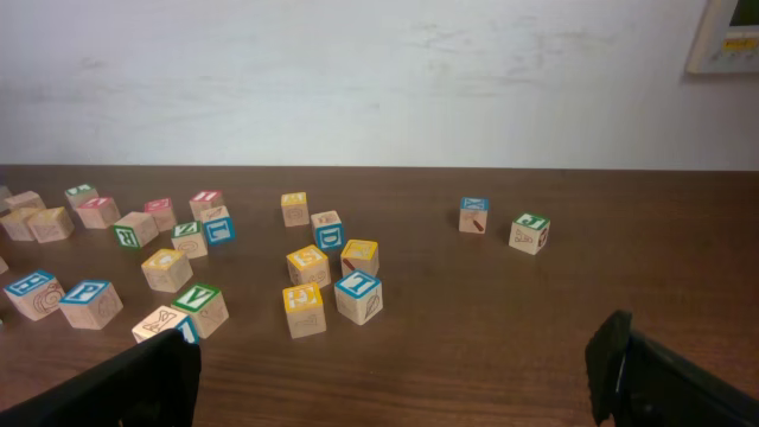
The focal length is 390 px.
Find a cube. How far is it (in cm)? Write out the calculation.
Location: (90, 303)
Edge pixels: (78, 285), (105, 324)
Apparent size = √((105 - 78)² + (324 - 285)²) = 47 px
True size ≈ 4.3 cm
Depth = focal length × true size / apparent size = 390 × 4.3 / 47 = 35.7 cm
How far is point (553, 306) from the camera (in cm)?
34.1
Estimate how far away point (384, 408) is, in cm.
26.4
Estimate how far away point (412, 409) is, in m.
0.263
